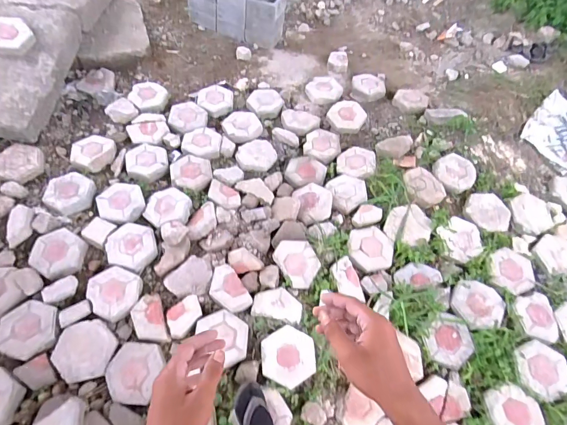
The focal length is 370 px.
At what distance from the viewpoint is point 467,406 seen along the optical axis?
4.435 ft

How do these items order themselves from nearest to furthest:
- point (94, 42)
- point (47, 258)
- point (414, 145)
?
point (47, 258) < point (414, 145) < point (94, 42)

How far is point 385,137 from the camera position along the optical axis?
2018 mm

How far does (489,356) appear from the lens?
1.449 m

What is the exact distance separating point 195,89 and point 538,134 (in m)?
1.962

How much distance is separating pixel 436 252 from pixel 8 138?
7.030 ft

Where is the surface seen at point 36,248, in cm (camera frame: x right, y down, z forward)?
(-105.6, 15.5, 155.1)

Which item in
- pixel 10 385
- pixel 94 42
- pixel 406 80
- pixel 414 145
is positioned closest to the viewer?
pixel 10 385

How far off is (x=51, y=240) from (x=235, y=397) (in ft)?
3.330

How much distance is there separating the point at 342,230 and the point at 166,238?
2.559 ft

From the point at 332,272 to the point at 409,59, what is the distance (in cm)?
169.3

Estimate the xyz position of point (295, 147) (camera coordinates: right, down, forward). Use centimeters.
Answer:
(6.5, -35.4, 200.2)

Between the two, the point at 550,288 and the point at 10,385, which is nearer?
the point at 10,385

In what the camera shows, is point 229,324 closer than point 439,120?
Yes

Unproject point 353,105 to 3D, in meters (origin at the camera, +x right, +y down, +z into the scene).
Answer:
(0.393, -0.603, 2.071)

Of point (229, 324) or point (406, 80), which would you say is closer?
point (229, 324)

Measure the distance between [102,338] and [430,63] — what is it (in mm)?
2441

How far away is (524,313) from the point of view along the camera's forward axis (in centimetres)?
153.4

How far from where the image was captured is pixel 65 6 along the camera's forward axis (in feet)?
6.604

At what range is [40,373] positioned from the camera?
51.77 inches

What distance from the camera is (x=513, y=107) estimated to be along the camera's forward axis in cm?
212.0

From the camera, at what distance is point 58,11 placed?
6.509 feet

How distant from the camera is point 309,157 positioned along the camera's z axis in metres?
1.937
